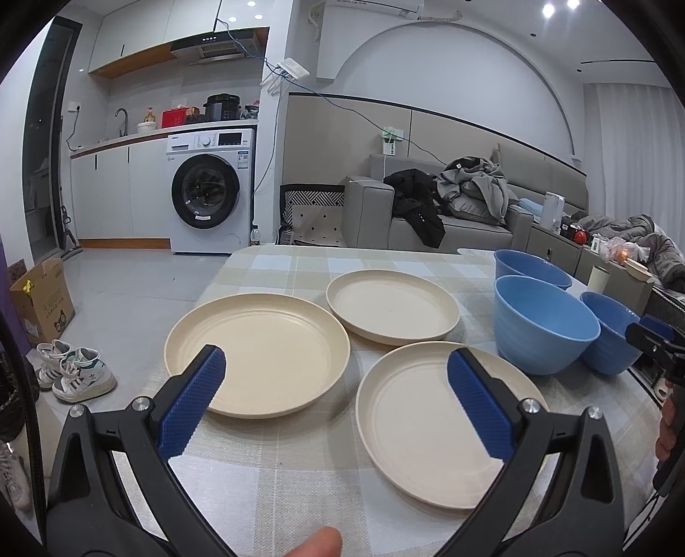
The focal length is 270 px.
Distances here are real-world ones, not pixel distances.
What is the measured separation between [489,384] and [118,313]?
1.808 meters

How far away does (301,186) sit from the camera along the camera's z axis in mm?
2288

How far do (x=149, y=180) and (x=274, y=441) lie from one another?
2.376 m

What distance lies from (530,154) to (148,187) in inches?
161.60

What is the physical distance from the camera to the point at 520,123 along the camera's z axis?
2176mm

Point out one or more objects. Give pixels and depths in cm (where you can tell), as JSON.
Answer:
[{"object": "cardboard box", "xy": [41, 301]}, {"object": "sofa", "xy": [452, 214], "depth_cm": 216.8}]

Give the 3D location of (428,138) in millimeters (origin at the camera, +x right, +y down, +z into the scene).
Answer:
(842, -1336, 2193)

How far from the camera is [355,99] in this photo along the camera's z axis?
6.522 ft

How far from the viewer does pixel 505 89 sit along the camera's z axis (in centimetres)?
200.7

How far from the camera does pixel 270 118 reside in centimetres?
158.1

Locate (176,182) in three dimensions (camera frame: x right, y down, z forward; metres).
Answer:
(-1.301, -0.754, 1.678)

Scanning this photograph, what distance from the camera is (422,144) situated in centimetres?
221.8

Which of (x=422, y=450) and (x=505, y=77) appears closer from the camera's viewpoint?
(x=422, y=450)

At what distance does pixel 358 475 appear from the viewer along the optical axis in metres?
0.191

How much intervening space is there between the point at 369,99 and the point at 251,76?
112.0cm

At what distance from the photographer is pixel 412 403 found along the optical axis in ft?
0.886

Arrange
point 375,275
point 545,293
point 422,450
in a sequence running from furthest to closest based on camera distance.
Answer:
point 375,275, point 545,293, point 422,450

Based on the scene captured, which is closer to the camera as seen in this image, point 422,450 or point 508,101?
point 422,450
